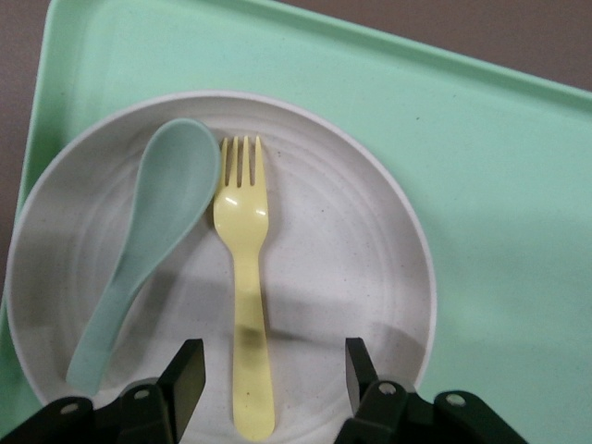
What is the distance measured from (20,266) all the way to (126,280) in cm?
4.9

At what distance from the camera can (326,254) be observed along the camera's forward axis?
18.6cm

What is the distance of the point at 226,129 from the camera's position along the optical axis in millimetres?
171

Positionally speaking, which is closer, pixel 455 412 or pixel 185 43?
pixel 455 412

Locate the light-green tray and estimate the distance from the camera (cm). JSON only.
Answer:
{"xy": [499, 185], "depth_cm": 18.0}

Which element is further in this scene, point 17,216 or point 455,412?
point 17,216

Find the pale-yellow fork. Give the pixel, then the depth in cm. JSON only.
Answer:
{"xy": [242, 230], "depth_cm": 17.2}

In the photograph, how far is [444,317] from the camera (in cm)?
19.1

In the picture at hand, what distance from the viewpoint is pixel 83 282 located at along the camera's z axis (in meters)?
0.182

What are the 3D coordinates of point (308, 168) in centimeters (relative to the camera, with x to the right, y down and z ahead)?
(0.5, -2.7, 17.9)

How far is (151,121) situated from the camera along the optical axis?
6.40 inches

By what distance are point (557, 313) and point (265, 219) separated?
16.2 cm

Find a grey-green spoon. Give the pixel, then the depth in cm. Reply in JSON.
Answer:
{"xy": [153, 230], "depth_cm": 17.2}

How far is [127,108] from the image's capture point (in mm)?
158

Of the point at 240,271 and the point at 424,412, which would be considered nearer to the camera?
the point at 424,412

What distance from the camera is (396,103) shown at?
0.176 m

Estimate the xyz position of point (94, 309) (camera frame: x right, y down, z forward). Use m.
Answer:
(-0.105, 0.044, 0.183)

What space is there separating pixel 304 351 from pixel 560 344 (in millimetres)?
138

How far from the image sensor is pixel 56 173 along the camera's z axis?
0.162m

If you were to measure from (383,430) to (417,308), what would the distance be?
93 millimetres

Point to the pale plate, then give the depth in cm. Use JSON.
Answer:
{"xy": [351, 268], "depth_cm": 18.7}
